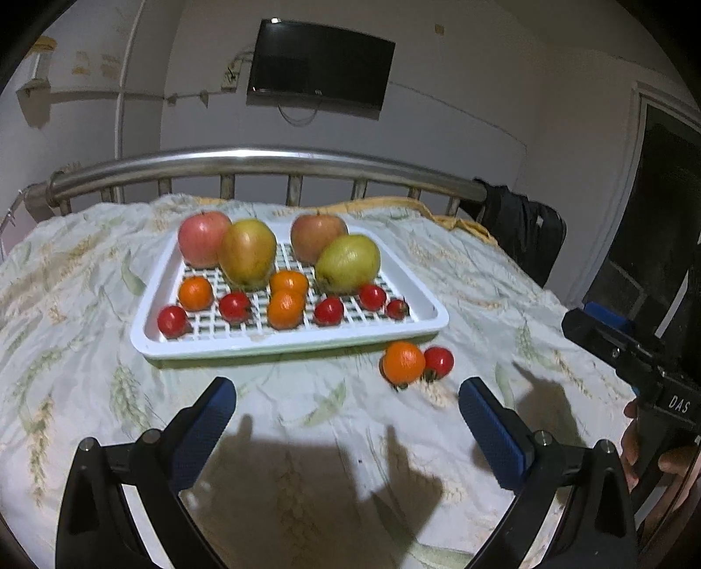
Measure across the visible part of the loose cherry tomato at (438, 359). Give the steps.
Actual size ≈ 3.2 cm
Edge pixels: (438, 345), (439, 379)
Apparent size = sqrt((439 - 438)^2 + (379 - 345)^2) = 34 px
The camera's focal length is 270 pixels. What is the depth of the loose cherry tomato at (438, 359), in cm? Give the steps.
Distance = focal length * actual size / apparent size = 270 * 3.2 / 34 = 25.4 cm
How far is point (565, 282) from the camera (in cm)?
157.7
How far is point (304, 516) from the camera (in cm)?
12.8
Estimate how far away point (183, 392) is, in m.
0.179
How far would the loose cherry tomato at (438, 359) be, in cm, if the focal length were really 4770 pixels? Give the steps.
Distance = focal length * actual size / apparent size = 4770 * 3.2 / 34 = 448.9 cm
